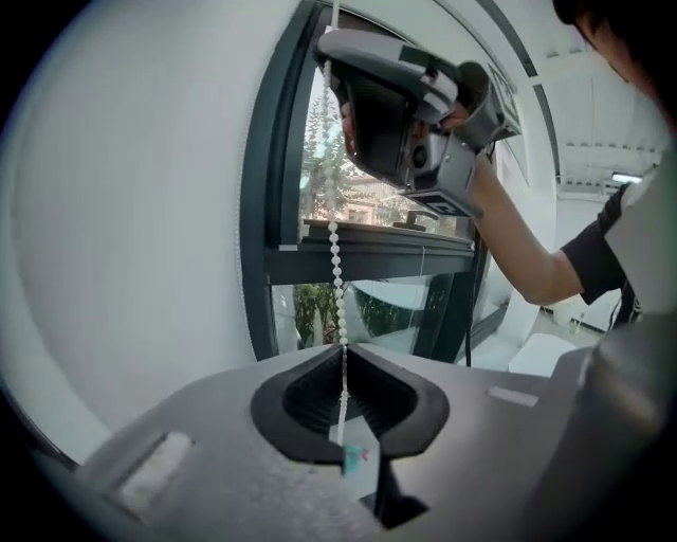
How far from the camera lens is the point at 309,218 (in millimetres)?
277

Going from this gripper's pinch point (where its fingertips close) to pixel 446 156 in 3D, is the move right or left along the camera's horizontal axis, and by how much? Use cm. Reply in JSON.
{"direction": "right", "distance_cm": 7.5}

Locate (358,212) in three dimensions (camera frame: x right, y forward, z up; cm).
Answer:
(4.1, 33.5, 12.5)

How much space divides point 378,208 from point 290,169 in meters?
0.21

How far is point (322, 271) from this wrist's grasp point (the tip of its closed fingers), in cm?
20.5

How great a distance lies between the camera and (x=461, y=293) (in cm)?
57.1

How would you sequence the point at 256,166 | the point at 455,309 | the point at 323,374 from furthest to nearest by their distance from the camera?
1. the point at 455,309
2. the point at 256,166
3. the point at 323,374

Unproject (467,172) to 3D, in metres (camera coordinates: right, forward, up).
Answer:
(0.106, 0.099, 0.081)

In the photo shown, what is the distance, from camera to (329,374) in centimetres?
8.4

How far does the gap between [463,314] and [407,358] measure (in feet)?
2.31

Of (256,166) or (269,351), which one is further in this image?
(269,351)

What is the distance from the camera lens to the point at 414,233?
0.37 meters

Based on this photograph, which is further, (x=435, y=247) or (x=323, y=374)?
(x=435, y=247)

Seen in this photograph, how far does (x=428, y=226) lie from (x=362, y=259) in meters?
0.26

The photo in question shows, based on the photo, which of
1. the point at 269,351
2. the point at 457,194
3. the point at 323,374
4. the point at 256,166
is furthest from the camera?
the point at 269,351

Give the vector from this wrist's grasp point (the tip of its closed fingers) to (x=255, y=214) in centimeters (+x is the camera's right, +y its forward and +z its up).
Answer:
(-12.4, 9.0, 13.0)

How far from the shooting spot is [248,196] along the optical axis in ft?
0.62

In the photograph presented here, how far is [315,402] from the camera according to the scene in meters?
0.07

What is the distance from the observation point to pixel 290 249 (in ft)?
0.87

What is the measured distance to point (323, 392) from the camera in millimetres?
79

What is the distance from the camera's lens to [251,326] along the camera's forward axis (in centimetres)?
23.5

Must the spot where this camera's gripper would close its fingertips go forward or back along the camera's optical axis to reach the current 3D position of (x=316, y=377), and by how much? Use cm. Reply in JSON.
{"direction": "back", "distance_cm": 3.6}

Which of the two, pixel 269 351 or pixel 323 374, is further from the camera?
pixel 269 351

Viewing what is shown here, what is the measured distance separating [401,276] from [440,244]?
0.555ft

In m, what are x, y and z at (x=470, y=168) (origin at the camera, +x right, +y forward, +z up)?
(0.110, 0.098, 0.084)

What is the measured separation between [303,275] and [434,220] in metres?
0.41

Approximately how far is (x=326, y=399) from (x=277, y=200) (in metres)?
0.27
